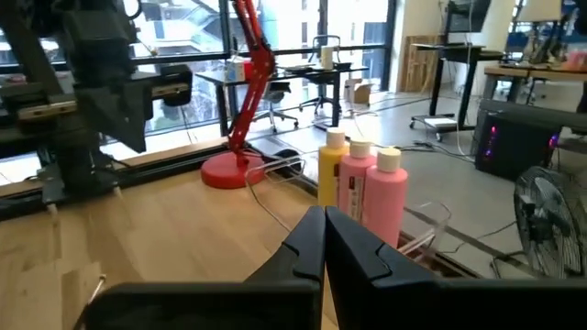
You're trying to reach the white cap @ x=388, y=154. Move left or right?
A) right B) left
A
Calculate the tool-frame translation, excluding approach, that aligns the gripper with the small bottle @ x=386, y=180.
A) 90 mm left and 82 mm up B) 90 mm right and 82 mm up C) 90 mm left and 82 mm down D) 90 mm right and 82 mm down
D
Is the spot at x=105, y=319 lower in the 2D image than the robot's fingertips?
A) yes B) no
A
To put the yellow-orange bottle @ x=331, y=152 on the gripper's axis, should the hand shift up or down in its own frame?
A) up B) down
B
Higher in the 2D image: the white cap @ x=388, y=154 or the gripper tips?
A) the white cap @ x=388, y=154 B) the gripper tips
A
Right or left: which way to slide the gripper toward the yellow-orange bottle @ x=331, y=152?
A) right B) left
A
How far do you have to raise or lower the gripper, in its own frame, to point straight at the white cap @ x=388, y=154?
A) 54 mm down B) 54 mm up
A
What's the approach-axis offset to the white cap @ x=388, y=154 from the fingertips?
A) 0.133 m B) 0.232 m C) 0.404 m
B
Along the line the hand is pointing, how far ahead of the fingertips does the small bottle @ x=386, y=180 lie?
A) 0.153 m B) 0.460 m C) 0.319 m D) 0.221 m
D
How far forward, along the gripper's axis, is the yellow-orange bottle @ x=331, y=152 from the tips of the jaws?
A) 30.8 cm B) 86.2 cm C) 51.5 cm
A
